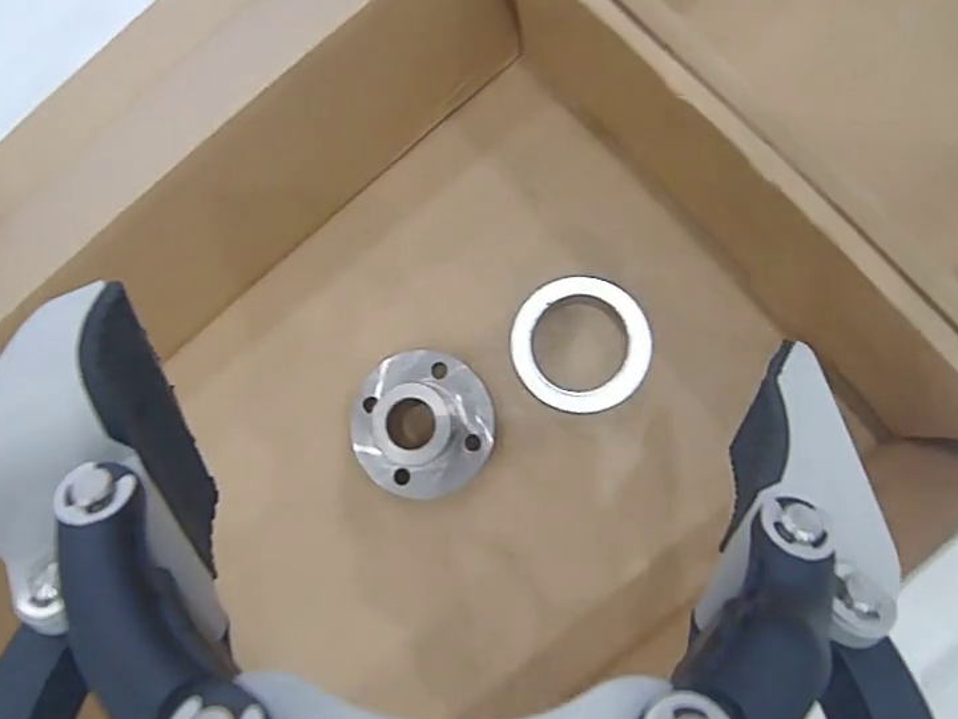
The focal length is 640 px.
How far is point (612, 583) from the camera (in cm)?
22.4
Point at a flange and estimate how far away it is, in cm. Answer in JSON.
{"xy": [423, 424], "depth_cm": 23.7}
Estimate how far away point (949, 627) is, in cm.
20.4
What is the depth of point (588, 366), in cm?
23.7
